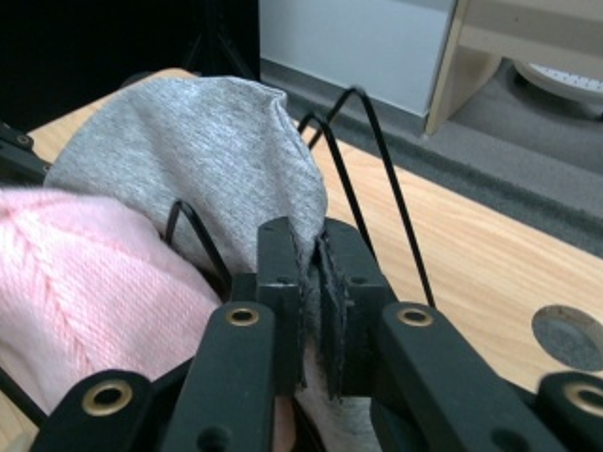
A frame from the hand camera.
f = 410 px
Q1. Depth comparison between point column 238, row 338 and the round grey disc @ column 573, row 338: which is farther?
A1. It's the round grey disc @ column 573, row 338.

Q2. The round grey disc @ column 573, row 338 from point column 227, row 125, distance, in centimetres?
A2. About 29.8 cm.

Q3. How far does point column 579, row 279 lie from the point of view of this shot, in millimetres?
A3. The camera is 327 mm from point column 579, row 279.

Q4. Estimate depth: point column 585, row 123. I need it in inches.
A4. Maybe 59.2 in.

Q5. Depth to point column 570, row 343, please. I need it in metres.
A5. About 0.292 m.

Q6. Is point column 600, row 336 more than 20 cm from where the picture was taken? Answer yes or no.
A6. yes

